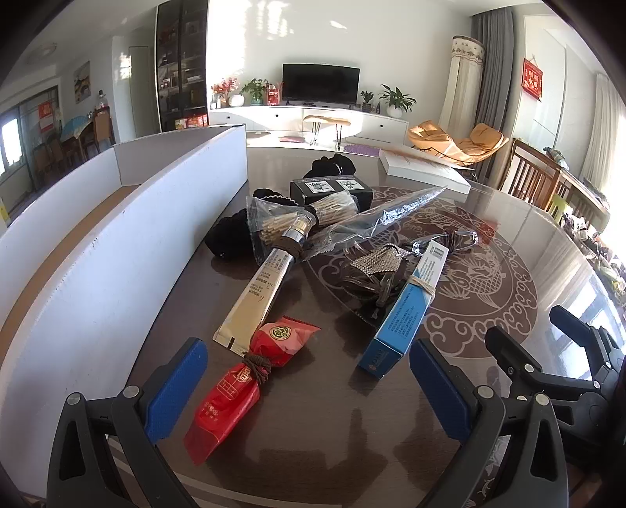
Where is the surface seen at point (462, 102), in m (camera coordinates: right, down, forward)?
(1.714, -1.856, 1.722)

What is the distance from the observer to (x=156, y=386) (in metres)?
0.067

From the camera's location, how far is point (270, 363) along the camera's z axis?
14.7cm

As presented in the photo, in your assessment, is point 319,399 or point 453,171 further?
point 453,171

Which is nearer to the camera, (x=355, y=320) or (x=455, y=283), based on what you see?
(x=355, y=320)

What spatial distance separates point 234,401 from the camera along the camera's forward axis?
12.3cm

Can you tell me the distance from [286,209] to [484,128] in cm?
259.5

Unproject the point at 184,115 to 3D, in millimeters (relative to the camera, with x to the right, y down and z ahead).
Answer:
(-1659, -2126, 2454)

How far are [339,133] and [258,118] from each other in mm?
993

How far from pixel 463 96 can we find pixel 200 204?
2962 millimetres

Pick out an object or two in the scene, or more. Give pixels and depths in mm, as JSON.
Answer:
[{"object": "crinkly red packet", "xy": [243, 375], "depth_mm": 134}]

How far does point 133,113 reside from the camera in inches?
112.46

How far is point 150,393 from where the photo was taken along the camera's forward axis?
63 mm

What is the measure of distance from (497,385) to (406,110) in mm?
3030

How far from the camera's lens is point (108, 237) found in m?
0.116

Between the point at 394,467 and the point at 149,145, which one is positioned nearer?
the point at 394,467

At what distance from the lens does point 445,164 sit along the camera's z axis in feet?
1.644

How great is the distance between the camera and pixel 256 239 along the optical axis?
23.0cm
